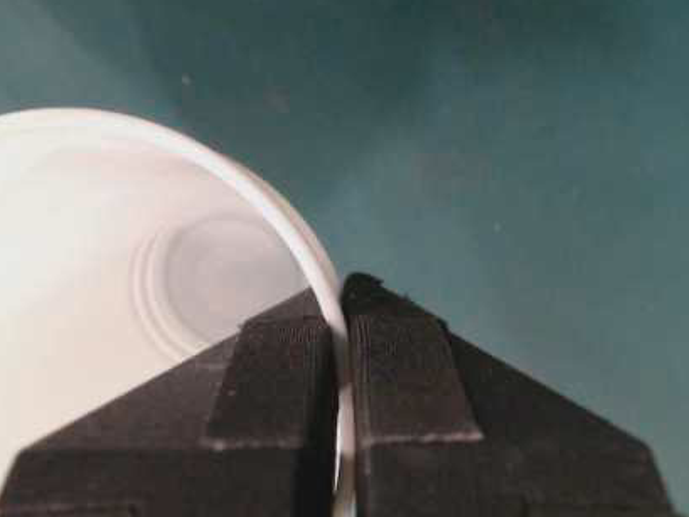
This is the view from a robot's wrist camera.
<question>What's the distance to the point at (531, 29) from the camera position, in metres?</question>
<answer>0.234 m.</answer>
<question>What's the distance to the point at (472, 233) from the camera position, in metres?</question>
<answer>0.242 m.</answer>
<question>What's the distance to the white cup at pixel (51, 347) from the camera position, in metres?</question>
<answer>0.171 m.</answer>
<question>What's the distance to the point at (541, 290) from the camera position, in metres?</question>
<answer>0.242 m.</answer>
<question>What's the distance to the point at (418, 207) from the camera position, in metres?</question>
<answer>0.243 m.</answer>
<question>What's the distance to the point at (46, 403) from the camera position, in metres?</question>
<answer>0.170 m.</answer>
